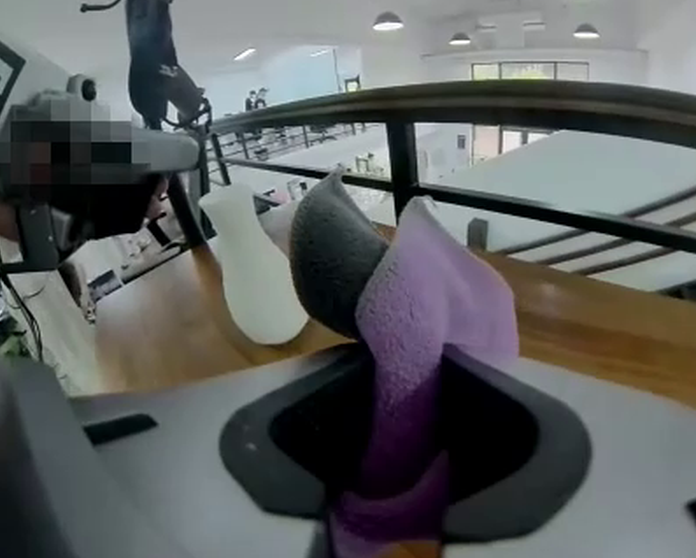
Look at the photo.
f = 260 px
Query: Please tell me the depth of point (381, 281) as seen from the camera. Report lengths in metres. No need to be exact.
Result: Around 0.10 metres.
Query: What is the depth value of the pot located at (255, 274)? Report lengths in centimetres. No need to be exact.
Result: That's 31 centimetres.
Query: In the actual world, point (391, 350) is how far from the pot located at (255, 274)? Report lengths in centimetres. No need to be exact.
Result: I get 24 centimetres.
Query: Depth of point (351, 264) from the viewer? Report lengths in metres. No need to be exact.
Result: Approximately 0.10 metres.
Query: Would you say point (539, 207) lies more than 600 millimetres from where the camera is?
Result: No.
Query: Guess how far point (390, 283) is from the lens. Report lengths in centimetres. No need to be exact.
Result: 10 centimetres.
